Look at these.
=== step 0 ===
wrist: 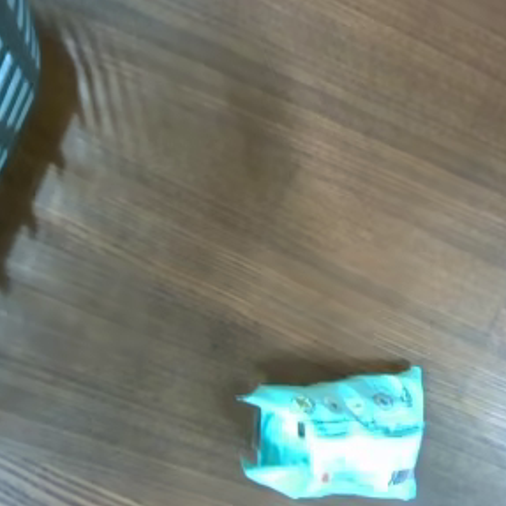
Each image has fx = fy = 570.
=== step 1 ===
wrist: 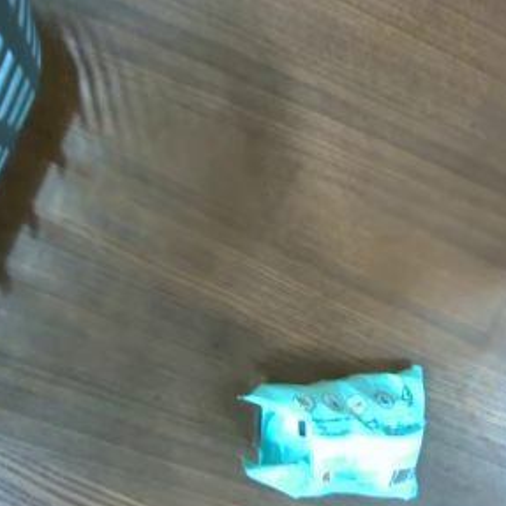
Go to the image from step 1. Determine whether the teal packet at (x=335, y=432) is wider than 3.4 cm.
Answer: Yep.
